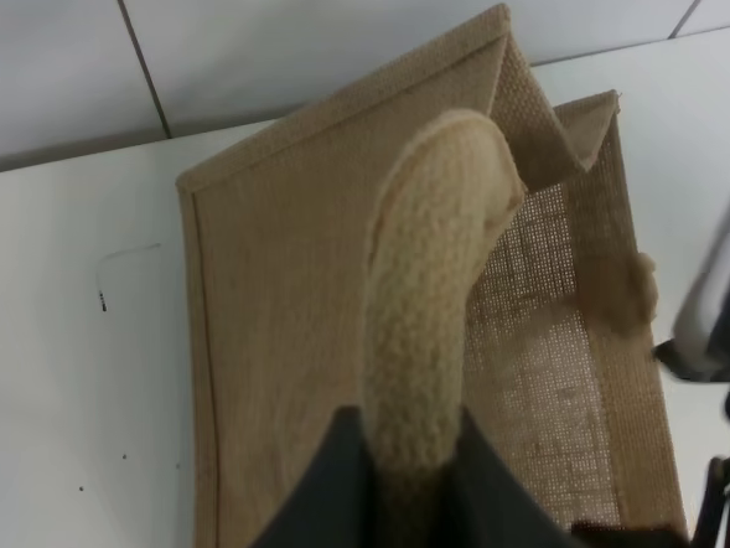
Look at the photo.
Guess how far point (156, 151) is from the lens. 21.6 in
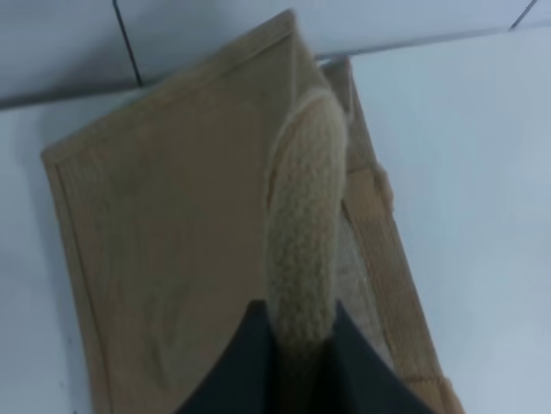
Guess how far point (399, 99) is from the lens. 20.8 in
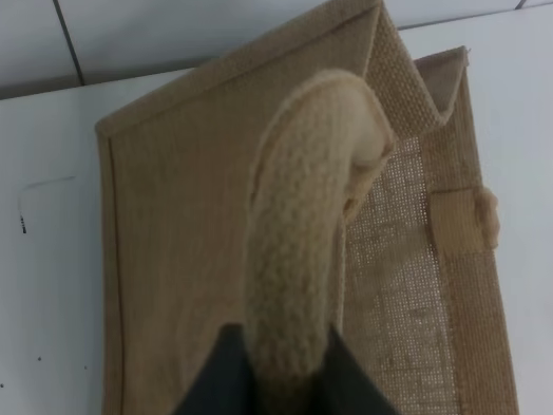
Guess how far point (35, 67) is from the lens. 20.2 in
